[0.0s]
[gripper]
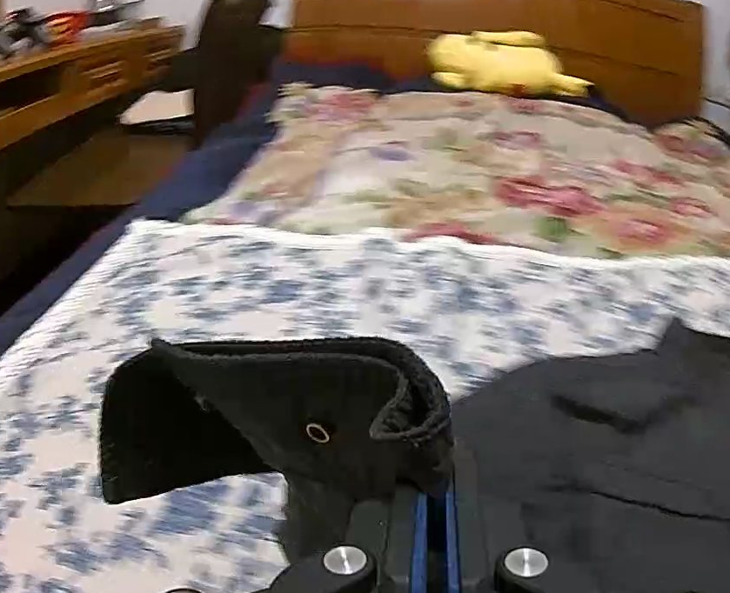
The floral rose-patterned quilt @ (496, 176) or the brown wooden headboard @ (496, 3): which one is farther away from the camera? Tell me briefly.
The brown wooden headboard lies farther out.

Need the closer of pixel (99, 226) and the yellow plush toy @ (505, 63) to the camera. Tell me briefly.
Pixel (99, 226), by the look of it.

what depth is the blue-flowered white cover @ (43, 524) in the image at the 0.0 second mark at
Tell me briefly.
Looks like 270 mm.

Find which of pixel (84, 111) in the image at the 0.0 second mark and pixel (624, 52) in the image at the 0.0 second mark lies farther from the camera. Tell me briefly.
Probably pixel (624, 52) in the image at the 0.0 second mark.

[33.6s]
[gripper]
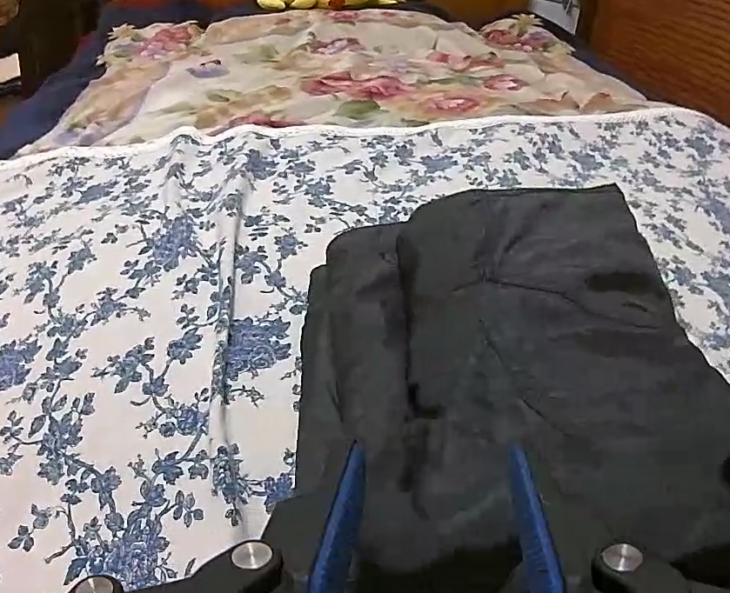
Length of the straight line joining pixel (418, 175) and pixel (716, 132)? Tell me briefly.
That's roughly 504 mm.

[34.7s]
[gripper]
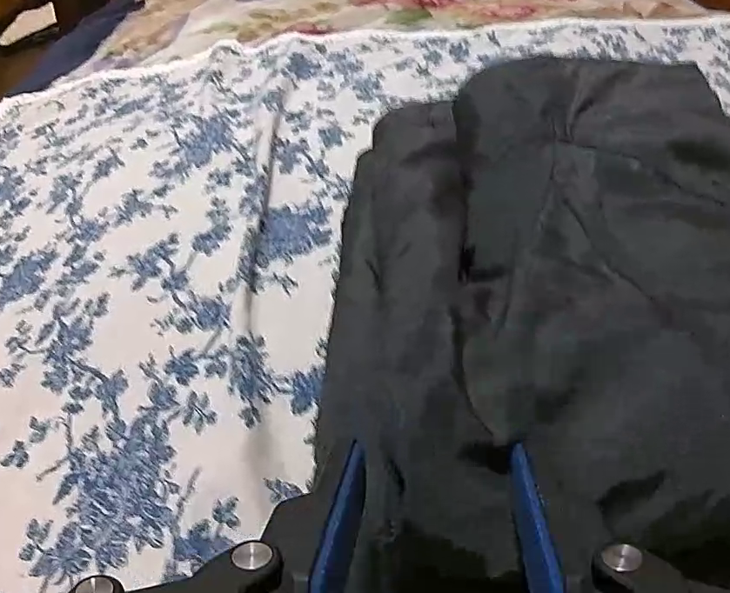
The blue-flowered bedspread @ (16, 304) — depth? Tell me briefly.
Looks like 263 mm.

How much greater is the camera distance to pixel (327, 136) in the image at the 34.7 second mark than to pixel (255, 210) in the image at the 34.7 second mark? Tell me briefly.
It's 73 mm deeper.

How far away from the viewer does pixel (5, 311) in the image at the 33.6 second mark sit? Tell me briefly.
Pixel (5, 311) in the image at the 33.6 second mark sits about 339 mm away.

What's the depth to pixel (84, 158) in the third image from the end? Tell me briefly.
About 1079 mm.

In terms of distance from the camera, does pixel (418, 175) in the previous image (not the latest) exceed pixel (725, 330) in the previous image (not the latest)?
yes

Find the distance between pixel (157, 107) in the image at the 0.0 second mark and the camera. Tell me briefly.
1219 mm from the camera.

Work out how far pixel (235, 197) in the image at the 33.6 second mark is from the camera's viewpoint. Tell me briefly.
Maybe 448 mm.

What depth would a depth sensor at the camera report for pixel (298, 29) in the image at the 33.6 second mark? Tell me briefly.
Somewhere near 1165 mm.

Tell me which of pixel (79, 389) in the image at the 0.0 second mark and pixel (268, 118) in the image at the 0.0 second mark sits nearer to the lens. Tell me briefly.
Pixel (79, 389) in the image at the 0.0 second mark, by the look of it.

